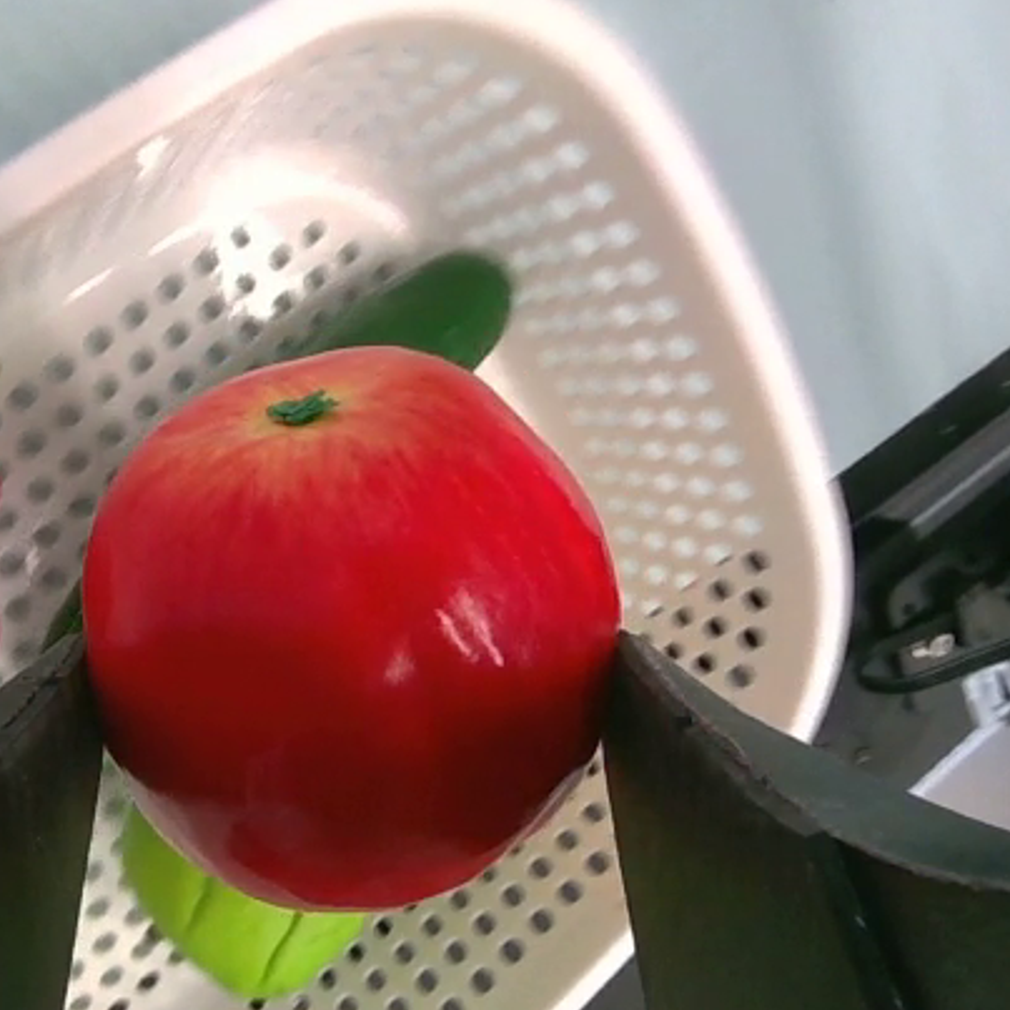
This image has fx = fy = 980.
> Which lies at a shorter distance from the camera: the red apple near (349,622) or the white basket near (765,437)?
red apple
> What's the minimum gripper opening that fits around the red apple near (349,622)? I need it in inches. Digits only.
2.8
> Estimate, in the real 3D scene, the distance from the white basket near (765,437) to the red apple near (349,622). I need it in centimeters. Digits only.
17.6
